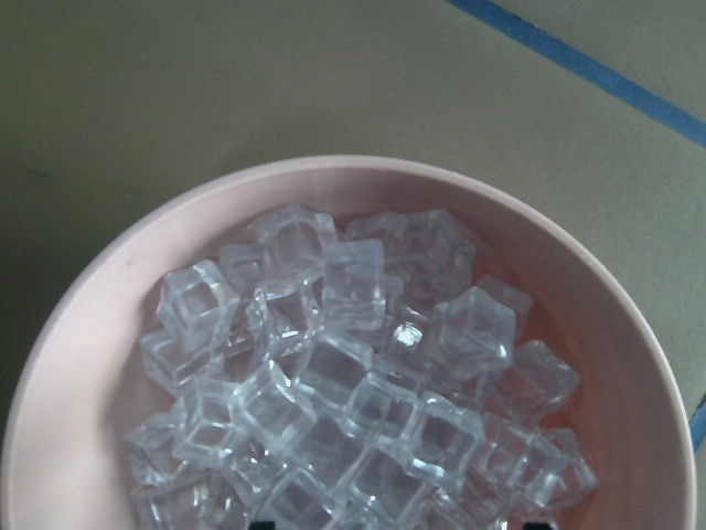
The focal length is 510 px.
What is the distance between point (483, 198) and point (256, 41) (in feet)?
0.507

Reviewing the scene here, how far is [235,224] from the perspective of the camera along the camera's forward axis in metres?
0.176

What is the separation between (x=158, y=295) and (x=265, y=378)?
49 millimetres

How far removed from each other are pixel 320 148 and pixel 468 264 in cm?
10.2

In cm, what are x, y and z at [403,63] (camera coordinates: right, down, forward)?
(2.3, -9.5, 24.2)

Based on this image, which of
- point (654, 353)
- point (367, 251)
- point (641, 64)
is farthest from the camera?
point (641, 64)

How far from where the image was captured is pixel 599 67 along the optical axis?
24.2 cm

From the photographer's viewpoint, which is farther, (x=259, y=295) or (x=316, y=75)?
(x=316, y=75)

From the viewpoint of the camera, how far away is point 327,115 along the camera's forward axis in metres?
0.243

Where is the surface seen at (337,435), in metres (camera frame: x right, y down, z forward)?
(-0.006, 0.061, 0.181)

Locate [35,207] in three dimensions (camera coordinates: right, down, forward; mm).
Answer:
(-153, -27, 245)

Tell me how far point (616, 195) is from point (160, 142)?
219 millimetres

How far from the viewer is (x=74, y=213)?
0.245 m

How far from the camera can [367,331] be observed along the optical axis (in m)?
0.180

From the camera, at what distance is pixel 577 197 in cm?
24.3

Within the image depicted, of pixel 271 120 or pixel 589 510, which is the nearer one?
pixel 589 510

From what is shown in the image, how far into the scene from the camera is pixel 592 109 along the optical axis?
0.795 feet

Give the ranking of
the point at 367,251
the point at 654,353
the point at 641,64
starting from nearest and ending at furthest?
the point at 654,353
the point at 367,251
the point at 641,64

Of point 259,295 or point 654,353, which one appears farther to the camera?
point 259,295

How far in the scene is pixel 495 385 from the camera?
18.1 centimetres

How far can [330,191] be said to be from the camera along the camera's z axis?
0.544ft

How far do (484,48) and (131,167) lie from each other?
0.583 ft

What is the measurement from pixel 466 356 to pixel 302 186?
0.268 ft
